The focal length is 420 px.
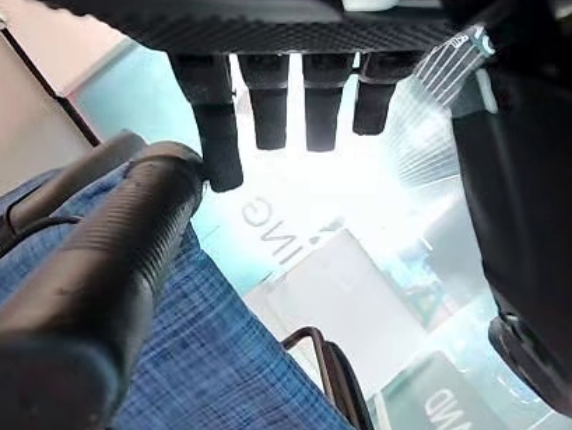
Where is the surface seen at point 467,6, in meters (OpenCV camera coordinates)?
(0.027, -0.031, 0.060)

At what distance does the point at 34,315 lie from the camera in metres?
0.07

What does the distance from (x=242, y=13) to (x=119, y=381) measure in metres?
0.06

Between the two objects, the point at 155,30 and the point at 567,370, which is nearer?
the point at 155,30

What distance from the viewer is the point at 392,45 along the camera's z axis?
0.248 feet

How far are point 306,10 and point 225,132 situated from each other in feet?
0.30

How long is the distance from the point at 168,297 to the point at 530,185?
8.31 inches

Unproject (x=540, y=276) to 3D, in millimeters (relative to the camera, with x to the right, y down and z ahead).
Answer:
(61, 15, 100)

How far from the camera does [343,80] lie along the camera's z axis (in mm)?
128

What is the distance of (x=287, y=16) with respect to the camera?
65 mm

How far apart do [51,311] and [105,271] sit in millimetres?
14

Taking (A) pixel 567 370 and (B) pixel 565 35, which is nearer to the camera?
(B) pixel 565 35

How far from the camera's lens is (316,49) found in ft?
0.28

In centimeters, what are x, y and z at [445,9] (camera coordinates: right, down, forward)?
(2.4, -3.2, 6.3)

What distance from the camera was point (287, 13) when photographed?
2.51 inches

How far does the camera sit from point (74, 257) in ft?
0.28

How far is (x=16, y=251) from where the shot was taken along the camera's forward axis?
0.794 ft

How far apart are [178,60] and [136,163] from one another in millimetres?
45

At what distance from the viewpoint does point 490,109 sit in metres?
0.07
